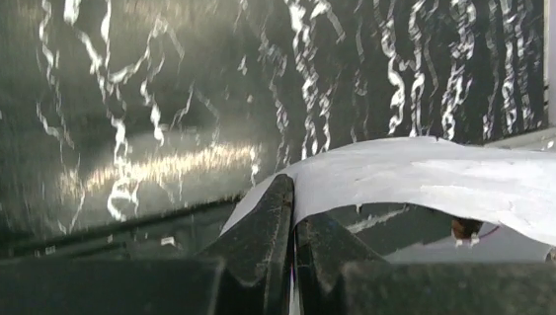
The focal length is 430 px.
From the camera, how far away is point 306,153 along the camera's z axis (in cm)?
48.9

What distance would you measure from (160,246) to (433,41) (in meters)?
0.43

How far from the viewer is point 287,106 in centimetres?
46.7

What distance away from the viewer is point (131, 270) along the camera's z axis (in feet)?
0.11

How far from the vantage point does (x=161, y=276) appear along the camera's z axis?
1.33 inches

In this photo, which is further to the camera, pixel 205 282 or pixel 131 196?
pixel 131 196

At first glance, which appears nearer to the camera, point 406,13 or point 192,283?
point 192,283

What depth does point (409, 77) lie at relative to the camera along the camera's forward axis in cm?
55.8

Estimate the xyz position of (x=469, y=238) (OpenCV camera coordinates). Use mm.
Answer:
(306, 129, 673)

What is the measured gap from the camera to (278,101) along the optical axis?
0.46 metres

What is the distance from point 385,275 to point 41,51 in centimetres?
37.9

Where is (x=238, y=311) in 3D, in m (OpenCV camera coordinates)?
(-0.004, 0.017, 0.049)

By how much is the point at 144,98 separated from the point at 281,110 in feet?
0.48

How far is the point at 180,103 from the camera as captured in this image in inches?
16.00

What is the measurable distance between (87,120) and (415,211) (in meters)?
0.44

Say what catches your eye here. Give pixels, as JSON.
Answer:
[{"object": "paper", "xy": [530, 190]}]

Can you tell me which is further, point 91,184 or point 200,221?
point 200,221

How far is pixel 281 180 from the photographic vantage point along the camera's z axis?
0.14 metres
